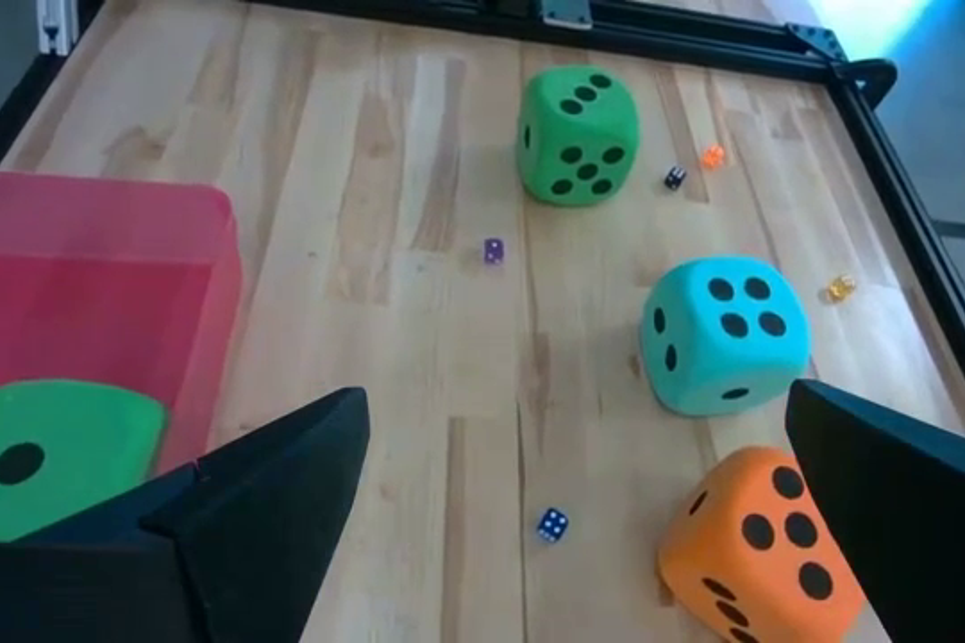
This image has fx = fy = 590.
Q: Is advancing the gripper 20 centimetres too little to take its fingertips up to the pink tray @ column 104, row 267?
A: yes
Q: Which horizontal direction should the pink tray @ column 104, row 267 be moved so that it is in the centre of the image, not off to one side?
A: right
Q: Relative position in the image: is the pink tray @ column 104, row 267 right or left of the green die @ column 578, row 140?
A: left
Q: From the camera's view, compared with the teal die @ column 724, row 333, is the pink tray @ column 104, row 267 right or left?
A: left
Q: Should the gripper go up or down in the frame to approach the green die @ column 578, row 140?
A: up
